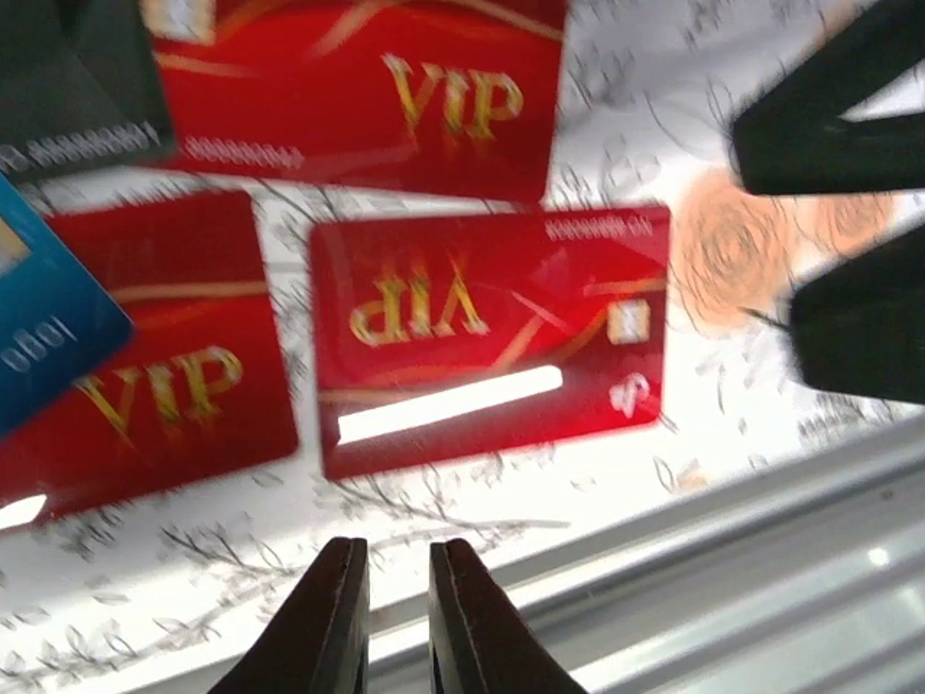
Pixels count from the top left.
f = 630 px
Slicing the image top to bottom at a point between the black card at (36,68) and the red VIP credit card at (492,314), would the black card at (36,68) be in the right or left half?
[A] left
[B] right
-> [A]
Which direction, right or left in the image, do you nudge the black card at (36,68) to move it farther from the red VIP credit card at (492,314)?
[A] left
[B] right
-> [A]
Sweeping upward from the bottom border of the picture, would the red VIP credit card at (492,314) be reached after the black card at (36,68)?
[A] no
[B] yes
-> [A]
